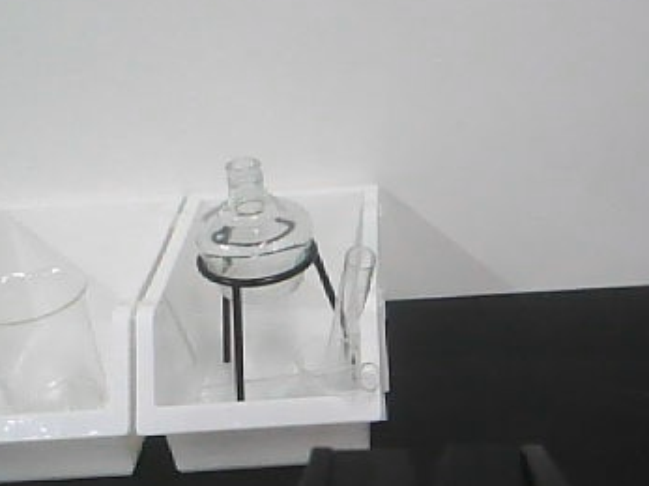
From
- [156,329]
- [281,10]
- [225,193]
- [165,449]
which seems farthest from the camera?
[225,193]

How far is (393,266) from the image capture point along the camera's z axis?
79.6 centimetres

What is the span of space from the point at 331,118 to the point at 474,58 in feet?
0.40

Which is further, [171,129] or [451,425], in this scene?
[171,129]

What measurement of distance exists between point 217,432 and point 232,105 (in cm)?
26.4

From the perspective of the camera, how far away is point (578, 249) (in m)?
0.78

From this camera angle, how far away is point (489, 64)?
27.94 inches

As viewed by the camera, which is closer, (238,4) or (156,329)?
(156,329)

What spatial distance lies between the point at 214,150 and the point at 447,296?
0.23 meters

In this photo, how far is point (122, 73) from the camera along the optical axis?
28.75 inches

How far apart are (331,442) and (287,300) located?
0.11m

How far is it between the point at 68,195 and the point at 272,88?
0.628 feet

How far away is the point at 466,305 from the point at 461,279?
0.97 inches

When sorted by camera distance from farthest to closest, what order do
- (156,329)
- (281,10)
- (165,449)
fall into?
(281,10) > (165,449) > (156,329)

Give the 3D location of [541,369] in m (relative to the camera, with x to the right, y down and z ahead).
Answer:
(0.166, 0.097, 0.694)

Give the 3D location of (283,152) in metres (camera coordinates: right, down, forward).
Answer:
(-0.032, -0.072, 0.752)

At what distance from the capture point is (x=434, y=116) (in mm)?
731

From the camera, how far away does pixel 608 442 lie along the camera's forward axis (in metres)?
0.61

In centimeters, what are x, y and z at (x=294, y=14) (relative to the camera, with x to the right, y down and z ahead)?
(-2.1, -17.0, 70.1)

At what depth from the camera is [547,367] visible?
27.39 inches

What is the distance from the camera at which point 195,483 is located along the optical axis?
62.1 centimetres

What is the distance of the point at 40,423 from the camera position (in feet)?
1.95

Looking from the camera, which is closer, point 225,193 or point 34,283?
point 34,283
